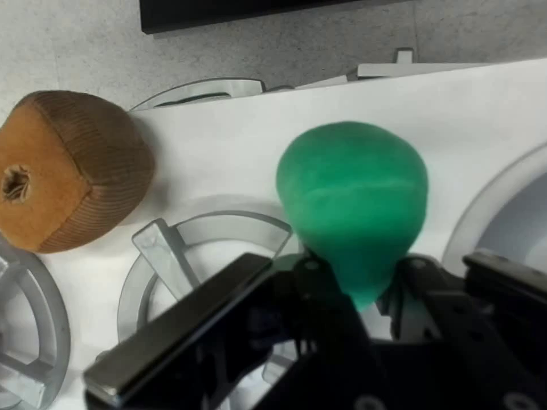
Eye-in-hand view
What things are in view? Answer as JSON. ["black gripper", "rounded green object", "brown and orange fabric-like object", "grey ring-shaped parts", "white surface", "black object", "grey speckled surface"]
Give me the depth of the brown toy located at [60, 165]. Answer in centimetres. about 18.4 cm
In this image, is the brown toy located at [60, 165] narrower than 5 cm? Write 1 for yes and 0 for no. 0
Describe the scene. A black gripper is at the bottom of the view, with a rounded green object at its fingers. Below is a white surface with grey ring-shaped parts on it, and a brown and orange fabric-like object sits at the left. Part of a black object shows at the top, on a grey speckled surface.
Estimate how far from the lens the object located at [354, 194] is. Answer in centimetres. about 12.9 cm
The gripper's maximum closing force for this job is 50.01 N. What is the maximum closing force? The maximum closing force is 50.01 N.
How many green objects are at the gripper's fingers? There is one green object at the gripper's fingers.
